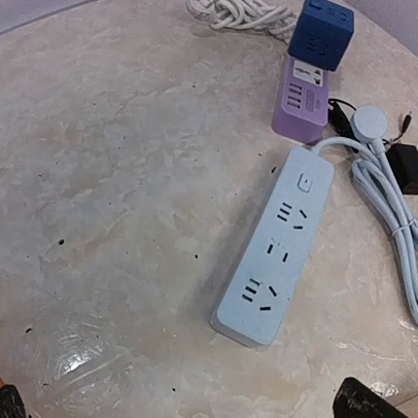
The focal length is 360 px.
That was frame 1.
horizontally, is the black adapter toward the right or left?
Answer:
right
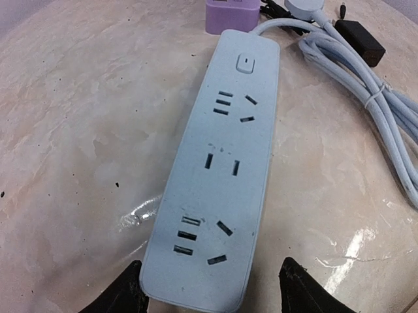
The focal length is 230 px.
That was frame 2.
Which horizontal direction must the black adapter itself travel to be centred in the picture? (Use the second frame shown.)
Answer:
left
